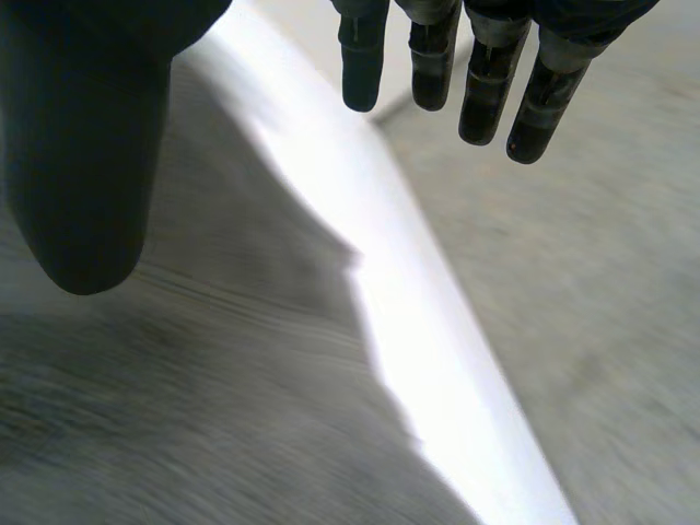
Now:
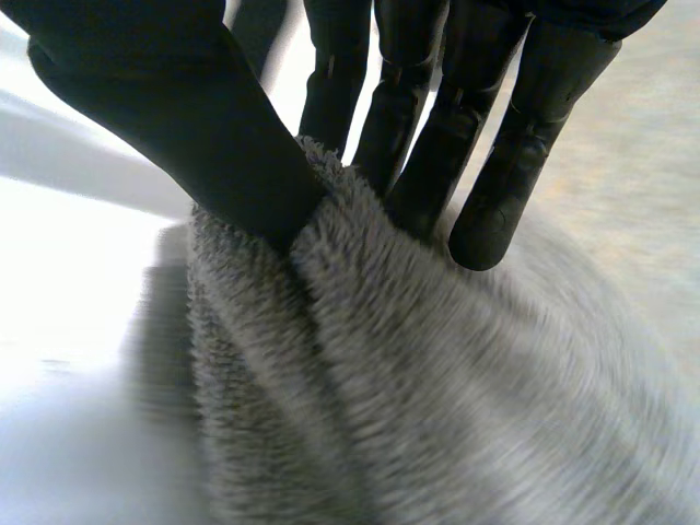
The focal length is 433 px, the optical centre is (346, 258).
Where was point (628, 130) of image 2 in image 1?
[579, 132]
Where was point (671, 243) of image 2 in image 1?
[571, 247]
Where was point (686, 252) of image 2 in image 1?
[580, 258]
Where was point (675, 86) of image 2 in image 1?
[633, 105]
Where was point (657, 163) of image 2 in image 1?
[590, 171]
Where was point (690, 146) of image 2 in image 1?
[622, 164]
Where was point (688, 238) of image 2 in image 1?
[586, 247]
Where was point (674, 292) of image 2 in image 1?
[556, 290]
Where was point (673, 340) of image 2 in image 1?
[539, 331]
